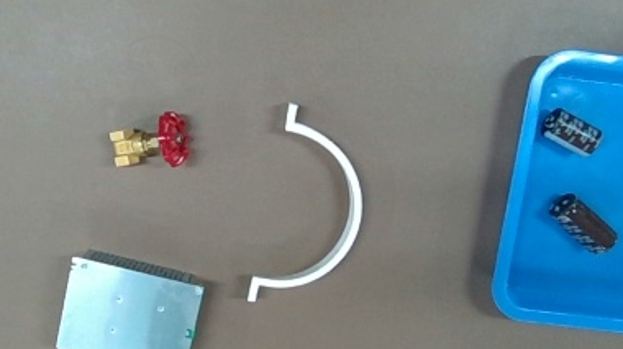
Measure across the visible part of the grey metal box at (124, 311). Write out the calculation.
Physical size ~ 12.9 cm
Edges: (65, 298), (195, 327)
Size in the image = sqrt((195 - 65)**2 + (327 - 298)**2) = 133 px
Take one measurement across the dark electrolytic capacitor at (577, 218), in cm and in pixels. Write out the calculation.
Physical size ~ 6.9 cm
Edges: (556, 200), (610, 248)
Size in the image = sqrt((610 - 556)**2 + (248 - 200)**2) = 72 px
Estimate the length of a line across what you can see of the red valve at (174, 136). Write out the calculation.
Physical size ~ 5.0 cm
Edges: (174, 112), (174, 166)
Size in the image = 166 - 112 = 54 px
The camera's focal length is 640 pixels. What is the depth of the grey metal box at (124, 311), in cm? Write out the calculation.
Depth = focal length * physical size / size in the image = 640 * 12.9 / 133 = 62.1 cm
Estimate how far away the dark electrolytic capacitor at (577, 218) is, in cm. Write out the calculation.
Depth = focal length * physical size / size in the image = 640 * 6.9 / 72 = 61.3 cm
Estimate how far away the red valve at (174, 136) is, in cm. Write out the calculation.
Depth = focal length * physical size / size in the image = 640 * 5.0 / 54 = 59.3 cm
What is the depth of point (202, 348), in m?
0.665
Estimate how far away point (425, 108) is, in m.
0.620
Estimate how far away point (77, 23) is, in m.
0.611
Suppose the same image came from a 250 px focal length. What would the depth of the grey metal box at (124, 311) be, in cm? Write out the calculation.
Depth = focal length * physical size / size in the image = 250 * 12.9 / 133 = 24.2 cm
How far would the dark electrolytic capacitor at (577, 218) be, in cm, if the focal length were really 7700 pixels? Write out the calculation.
Depth = focal length * physical size / size in the image = 7700 * 6.9 / 72 = 737.9 cm
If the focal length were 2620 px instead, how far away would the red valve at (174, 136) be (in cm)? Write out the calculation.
Depth = focal length * physical size / size in the image = 2620 * 5.0 / 54 = 242.6 cm
